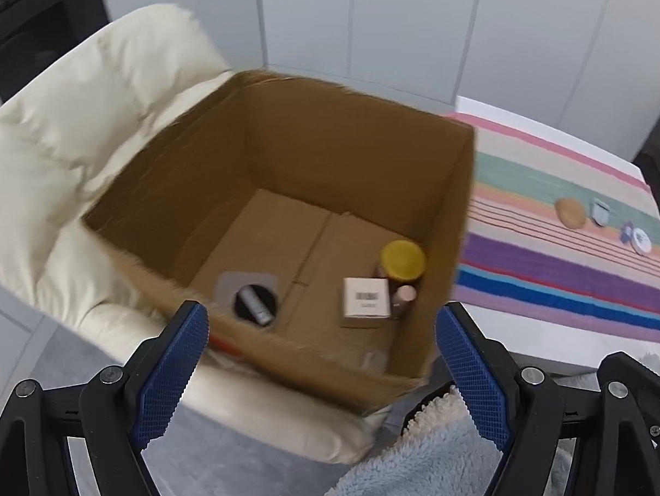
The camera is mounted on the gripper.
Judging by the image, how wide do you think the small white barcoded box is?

roughly 5.3 cm

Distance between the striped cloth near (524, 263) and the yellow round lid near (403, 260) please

roughly 19.3 cm

